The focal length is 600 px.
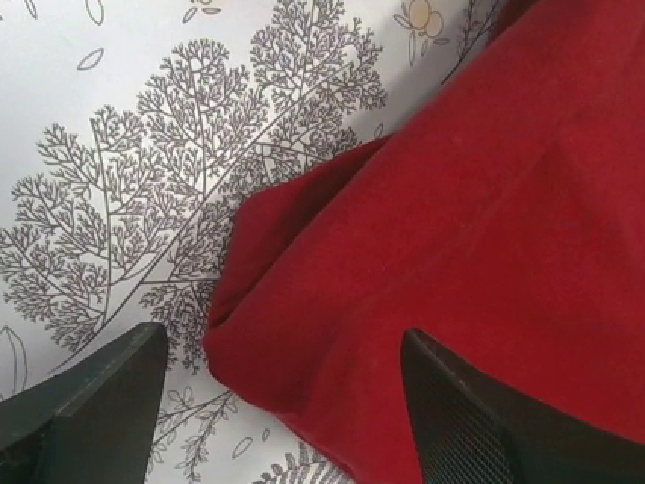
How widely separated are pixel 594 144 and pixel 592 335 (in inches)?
2.82

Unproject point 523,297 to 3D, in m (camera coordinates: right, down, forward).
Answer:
(0.072, 0.020, 0.218)

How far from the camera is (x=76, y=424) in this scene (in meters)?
0.087

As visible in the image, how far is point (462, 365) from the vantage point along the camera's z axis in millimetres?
112

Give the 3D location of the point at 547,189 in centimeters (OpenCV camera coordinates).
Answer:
(7.9, -1.8, 21.6)

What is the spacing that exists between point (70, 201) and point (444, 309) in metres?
0.124

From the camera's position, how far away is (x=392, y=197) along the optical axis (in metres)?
0.155

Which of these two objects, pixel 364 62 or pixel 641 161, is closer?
pixel 364 62

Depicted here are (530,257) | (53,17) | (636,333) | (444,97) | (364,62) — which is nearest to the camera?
(53,17)

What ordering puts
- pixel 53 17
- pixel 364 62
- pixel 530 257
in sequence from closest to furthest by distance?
pixel 53 17 → pixel 364 62 → pixel 530 257

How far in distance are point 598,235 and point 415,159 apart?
0.353ft

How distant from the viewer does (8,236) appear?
0.456 ft

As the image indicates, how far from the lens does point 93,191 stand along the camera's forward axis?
0.149 m

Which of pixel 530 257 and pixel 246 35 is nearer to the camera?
pixel 246 35

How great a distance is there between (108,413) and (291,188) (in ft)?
0.292

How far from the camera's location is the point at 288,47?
174 millimetres

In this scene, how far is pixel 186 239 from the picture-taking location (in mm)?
167

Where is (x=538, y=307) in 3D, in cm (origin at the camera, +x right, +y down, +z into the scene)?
(7.8, 2.4, 22.0)

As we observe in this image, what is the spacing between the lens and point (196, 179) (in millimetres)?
165

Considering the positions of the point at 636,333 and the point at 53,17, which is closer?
the point at 53,17

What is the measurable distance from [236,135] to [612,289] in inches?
6.14

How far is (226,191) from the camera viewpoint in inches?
6.74

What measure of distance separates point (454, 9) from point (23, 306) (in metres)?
0.167
